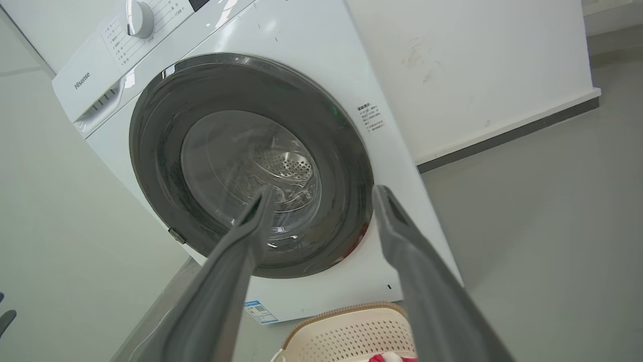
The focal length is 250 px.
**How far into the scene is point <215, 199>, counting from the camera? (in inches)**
23.6 inches

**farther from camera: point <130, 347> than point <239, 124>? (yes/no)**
Yes

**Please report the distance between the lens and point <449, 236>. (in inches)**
29.5 inches

